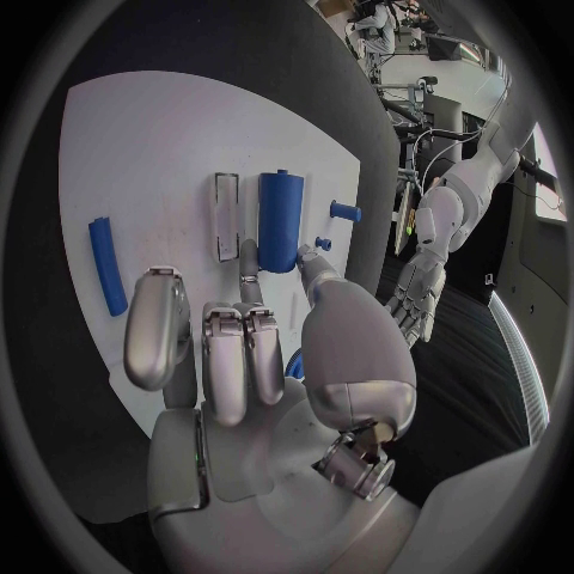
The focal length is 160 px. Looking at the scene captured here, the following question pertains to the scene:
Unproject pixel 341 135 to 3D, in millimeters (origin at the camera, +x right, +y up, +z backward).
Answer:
(94, 196, -206)

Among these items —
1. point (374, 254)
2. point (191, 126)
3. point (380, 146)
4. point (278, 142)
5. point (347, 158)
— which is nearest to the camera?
point (191, 126)

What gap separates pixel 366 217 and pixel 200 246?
0.38 meters

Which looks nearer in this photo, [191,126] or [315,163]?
[191,126]

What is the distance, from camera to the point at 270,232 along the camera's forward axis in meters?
0.12

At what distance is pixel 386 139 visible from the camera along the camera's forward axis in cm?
34.7

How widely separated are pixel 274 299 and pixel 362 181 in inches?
11.31

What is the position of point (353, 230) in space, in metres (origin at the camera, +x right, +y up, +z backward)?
(0.151, 0.098, -0.319)

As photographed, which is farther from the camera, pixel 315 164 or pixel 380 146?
pixel 380 146

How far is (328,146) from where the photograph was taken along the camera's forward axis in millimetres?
186

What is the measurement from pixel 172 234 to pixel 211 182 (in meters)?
0.04

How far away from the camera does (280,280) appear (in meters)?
0.20

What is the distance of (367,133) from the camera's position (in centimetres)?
26.1

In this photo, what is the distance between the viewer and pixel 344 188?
0.24 meters

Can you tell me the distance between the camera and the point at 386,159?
0.38 metres

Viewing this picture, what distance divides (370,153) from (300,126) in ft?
0.82

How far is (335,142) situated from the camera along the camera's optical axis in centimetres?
19.5
